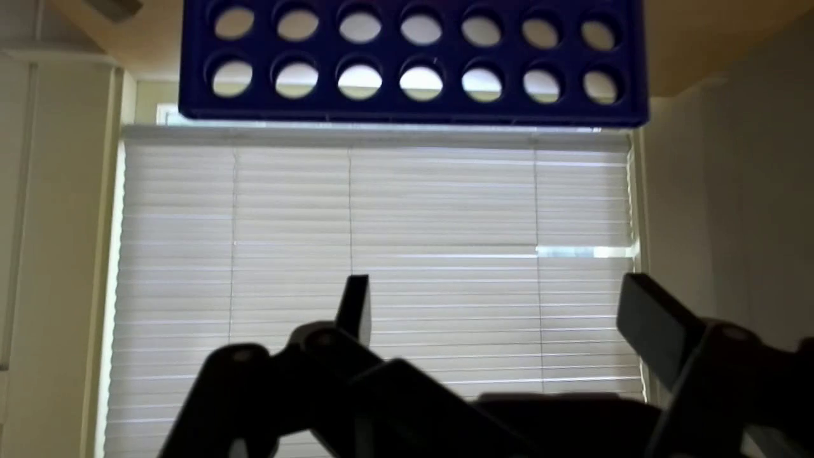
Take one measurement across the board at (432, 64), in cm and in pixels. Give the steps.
Real span ≈ 25.7 cm
Opposite edges: (180, 64), (646, 64)
Apparent span = 646 − 180 = 466 px
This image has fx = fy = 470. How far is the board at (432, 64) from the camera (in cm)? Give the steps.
Distance = focal length × real span / apparent span = 470 × 25.7 / 466 = 25.9 cm
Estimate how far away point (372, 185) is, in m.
0.802
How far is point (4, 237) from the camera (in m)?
0.724
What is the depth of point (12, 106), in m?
0.749
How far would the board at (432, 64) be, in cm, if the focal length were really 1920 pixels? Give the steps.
Distance = focal length × real span / apparent span = 1920 × 25.7 / 466 = 105.9 cm
